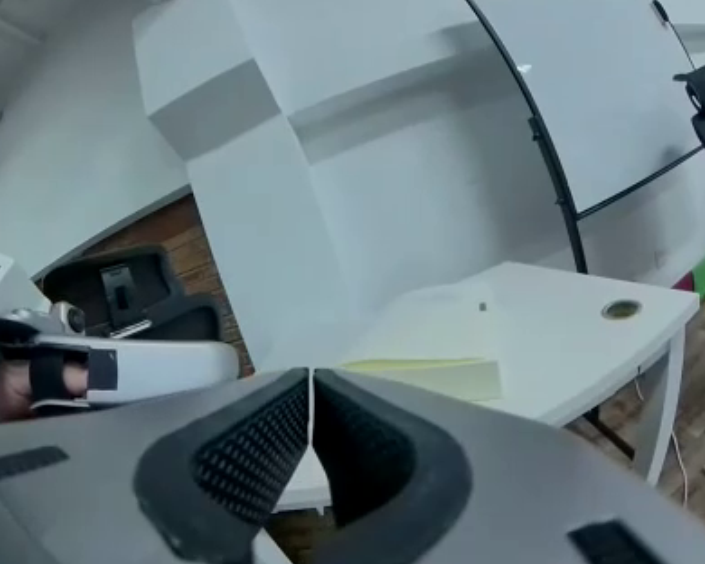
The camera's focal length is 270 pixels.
the spot at (461, 257) depth estimate (centimetres) = 101
the spot at (407, 33) z distance from camera (centimetres) = 72
viewer distance to the spot at (140, 194) (centimetres) = 86
depth at the spot at (275, 87) (centimetres) = 76
the spot at (503, 174) depth (centimetres) = 94
